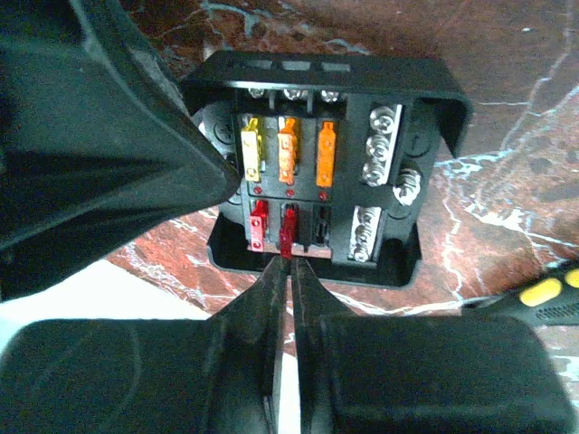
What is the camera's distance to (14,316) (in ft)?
0.942

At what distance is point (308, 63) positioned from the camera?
0.111m

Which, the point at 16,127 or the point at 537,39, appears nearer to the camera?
the point at 16,127

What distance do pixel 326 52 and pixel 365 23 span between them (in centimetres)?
1.5

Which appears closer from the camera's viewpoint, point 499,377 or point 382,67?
point 499,377

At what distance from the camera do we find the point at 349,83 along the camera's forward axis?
0.098 m

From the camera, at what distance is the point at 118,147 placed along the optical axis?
3.27 inches

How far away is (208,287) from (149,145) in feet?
0.494

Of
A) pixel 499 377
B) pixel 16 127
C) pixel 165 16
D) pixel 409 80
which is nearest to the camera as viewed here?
pixel 499 377

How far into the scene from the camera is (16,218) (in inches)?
2.78

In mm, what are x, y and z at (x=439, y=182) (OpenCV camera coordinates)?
(63, -16, 150)

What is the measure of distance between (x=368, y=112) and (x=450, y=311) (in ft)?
0.481

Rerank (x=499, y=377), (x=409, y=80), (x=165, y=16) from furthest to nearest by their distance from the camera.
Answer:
(x=165, y=16) → (x=409, y=80) → (x=499, y=377)

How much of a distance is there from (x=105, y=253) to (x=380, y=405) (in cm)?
9.5

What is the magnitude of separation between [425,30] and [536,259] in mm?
123

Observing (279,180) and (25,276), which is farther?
(279,180)

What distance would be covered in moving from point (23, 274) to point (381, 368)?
0.090m

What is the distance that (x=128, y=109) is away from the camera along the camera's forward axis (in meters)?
0.074

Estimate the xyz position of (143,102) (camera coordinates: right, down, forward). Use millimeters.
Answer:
(-29, -23, 69)

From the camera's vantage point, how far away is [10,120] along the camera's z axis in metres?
0.063

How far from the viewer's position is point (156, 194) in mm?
107

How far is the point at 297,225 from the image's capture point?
14.4 cm

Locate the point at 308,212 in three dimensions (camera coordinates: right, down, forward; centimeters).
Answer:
(0.7, -0.3, 13.9)
